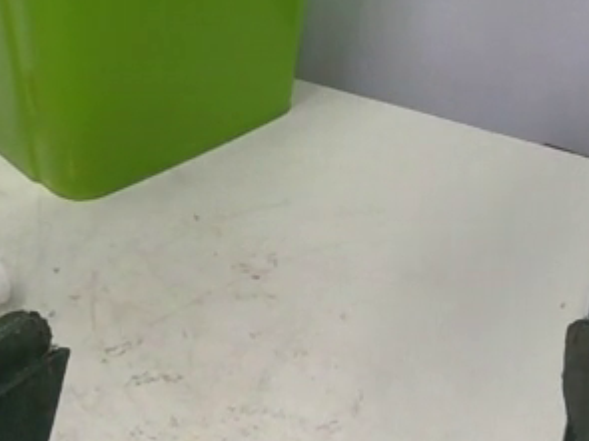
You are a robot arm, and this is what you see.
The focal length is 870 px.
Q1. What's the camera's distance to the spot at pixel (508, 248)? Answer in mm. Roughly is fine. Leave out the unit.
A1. 624

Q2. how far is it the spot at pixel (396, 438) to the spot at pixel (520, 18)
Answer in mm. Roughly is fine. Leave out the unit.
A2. 419

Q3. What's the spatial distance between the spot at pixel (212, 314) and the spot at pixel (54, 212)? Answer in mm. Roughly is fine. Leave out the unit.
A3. 152

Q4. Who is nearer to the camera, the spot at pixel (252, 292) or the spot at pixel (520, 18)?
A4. spot at pixel (252, 292)

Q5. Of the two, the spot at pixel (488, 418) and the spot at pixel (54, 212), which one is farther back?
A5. spot at pixel (54, 212)

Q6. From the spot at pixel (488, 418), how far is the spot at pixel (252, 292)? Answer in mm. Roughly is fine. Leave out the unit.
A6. 172

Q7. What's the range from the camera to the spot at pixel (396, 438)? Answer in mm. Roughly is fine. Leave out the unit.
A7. 485

